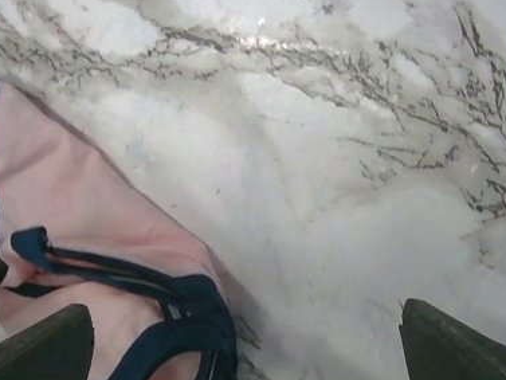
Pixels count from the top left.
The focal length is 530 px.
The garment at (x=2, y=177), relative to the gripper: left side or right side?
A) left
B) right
A) left
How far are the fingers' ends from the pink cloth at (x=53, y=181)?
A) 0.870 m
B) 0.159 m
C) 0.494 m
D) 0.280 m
B) 0.159 m
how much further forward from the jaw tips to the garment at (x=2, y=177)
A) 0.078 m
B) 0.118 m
B) 0.118 m
